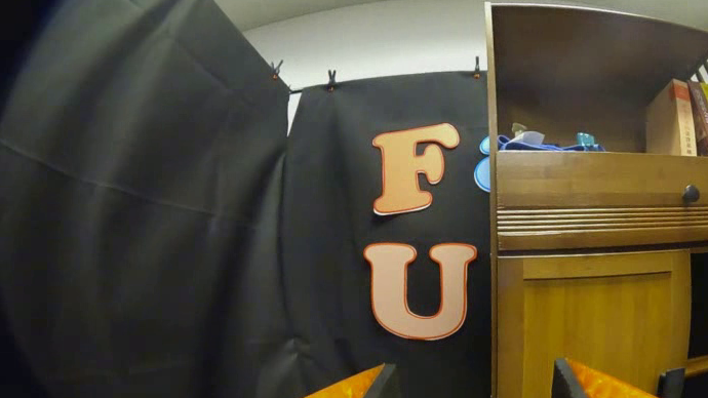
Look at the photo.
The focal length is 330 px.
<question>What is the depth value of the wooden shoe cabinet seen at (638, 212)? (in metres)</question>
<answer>0.294 metres</answer>
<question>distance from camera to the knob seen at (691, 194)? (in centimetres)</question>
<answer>25.5 centimetres</answer>
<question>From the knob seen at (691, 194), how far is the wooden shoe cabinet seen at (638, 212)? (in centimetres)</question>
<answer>9.1 centimetres</answer>
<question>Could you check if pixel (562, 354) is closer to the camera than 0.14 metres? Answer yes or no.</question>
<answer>no</answer>
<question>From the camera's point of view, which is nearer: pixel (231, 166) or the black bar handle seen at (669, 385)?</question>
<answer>the black bar handle seen at (669, 385)</answer>
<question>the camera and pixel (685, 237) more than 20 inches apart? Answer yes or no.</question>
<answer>no</answer>
